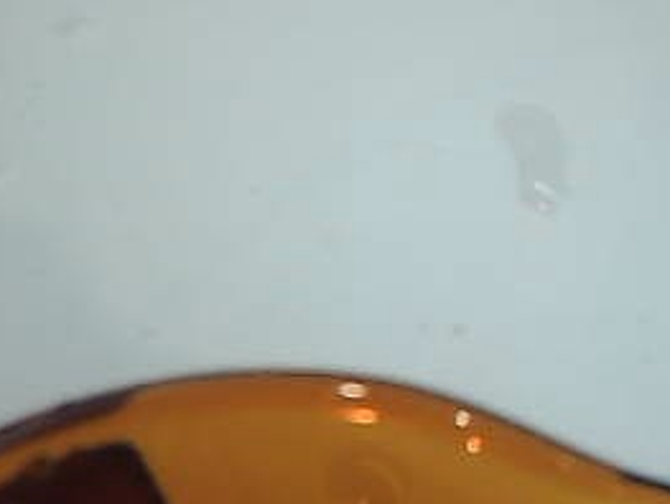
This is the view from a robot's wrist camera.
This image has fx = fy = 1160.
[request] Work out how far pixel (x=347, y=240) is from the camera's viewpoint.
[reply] approximately 6.3 inches
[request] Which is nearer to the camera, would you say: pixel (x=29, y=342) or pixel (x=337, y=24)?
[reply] pixel (x=29, y=342)
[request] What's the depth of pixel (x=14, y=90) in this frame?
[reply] approximately 7.4 inches
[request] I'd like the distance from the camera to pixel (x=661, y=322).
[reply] approximately 5.7 inches
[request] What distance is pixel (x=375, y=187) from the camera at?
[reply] approximately 6.5 inches
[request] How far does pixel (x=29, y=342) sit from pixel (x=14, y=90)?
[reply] approximately 1.9 inches
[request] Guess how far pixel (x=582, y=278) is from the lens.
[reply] approximately 5.9 inches
